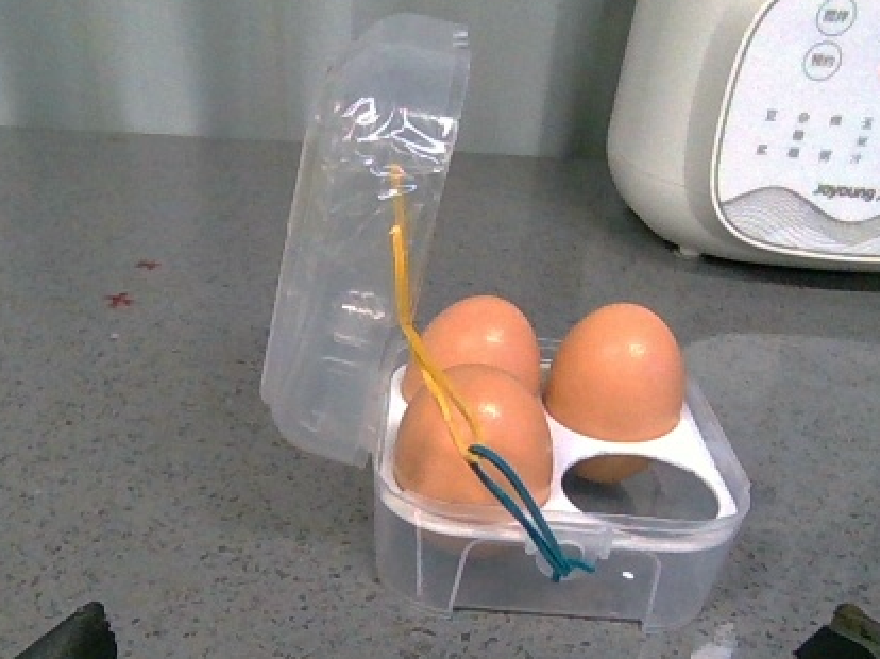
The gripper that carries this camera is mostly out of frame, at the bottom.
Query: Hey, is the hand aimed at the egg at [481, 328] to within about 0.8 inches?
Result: No.
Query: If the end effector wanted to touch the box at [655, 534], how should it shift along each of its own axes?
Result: In the end effector's own frame, reaching the box at [655, 534] takes a move of 2.3 inches right, 2.1 inches down and 3.8 inches forward.
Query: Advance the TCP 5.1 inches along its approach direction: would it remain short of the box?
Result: No.
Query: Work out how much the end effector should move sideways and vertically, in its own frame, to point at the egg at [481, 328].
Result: The gripper should go 0.8 inches right and 0.9 inches down.
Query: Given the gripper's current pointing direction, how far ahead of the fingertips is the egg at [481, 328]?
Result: The egg at [481, 328] is 6.3 inches ahead.
